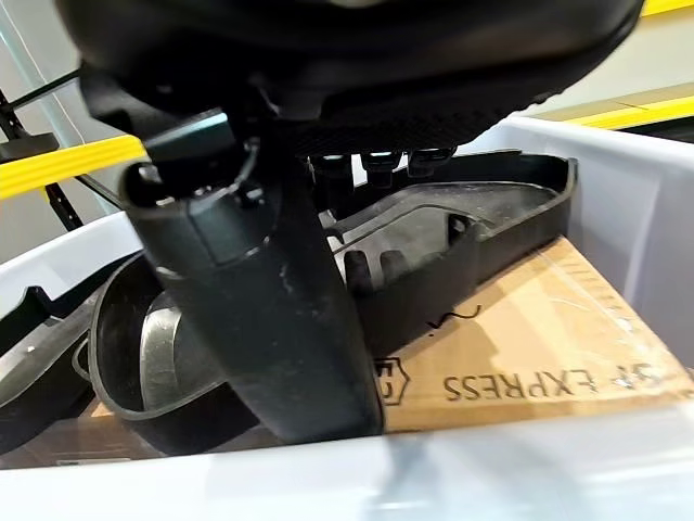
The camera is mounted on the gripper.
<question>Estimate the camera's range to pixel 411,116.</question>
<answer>6.2 cm</answer>
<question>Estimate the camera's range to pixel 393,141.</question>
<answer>7.3 cm</answer>
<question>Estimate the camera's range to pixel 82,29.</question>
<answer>4.2 cm</answer>
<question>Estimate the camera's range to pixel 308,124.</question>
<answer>6.0 cm</answer>
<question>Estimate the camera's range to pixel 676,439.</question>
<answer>7.8 cm</answer>
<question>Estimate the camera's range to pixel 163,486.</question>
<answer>8.0 cm</answer>
